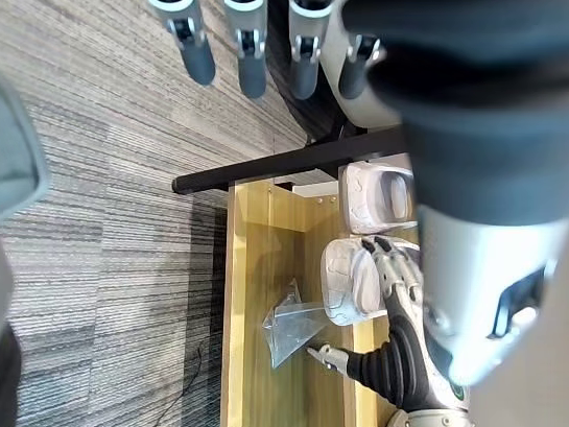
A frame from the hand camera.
In this photo, of the spot at (x=427, y=165) and the spot at (x=481, y=114), the one closer to the camera is the spot at (x=481, y=114).
In this photo, of the spot at (x=514, y=242) and the spot at (x=440, y=387), the one closer to the camera is the spot at (x=514, y=242).
In this photo, of the spot at (x=516, y=125) and the spot at (x=240, y=303), the one closer to the camera is the spot at (x=516, y=125).
Measured from the camera, the spot at (x=474, y=323) is 0.135 m away.
The spot at (x=514, y=242) and the spot at (x=474, y=323) sit about 0.049 m from each other.
